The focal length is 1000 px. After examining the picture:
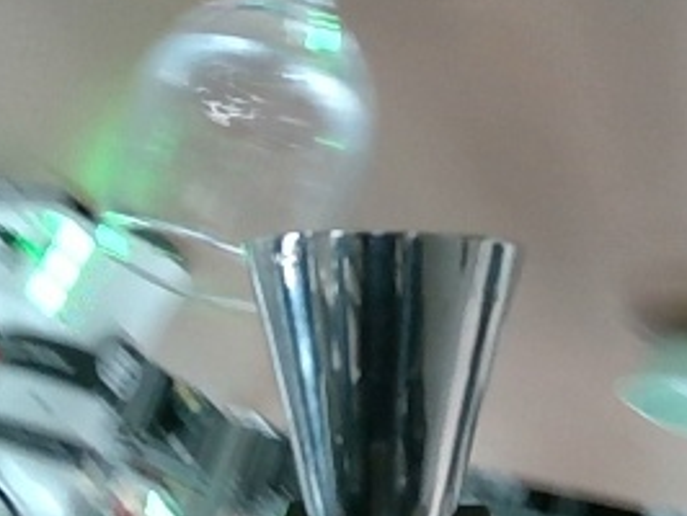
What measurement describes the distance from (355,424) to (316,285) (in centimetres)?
1.9

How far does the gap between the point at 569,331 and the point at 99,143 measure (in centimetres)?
40.6

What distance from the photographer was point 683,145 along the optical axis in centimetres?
52.5

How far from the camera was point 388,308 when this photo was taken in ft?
0.419

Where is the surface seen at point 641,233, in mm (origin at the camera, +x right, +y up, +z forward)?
(193, 16, 632)

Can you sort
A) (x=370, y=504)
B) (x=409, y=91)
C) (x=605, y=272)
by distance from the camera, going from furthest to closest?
(x=605, y=272) → (x=409, y=91) → (x=370, y=504)

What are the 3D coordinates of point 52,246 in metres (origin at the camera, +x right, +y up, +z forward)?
(-0.252, 0.011, 0.906)

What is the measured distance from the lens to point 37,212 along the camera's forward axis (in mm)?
916

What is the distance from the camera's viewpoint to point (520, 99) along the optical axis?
1.747 ft

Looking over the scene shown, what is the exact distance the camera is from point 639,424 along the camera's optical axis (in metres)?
1.026

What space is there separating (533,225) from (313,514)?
21.72 inches

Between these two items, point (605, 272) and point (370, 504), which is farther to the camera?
point (605, 272)

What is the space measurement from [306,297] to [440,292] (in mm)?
17

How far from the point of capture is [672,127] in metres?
0.513

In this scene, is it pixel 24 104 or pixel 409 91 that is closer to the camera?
pixel 409 91

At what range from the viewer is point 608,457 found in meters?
1.188

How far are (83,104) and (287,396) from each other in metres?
0.608

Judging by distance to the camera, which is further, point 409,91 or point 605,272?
point 605,272

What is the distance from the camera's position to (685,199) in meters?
0.577

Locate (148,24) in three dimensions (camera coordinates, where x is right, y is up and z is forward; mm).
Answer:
(-110, 134, 582)

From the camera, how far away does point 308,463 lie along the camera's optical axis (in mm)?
138

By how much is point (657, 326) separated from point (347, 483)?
0.679 metres

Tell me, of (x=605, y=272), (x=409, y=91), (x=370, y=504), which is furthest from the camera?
(x=605, y=272)
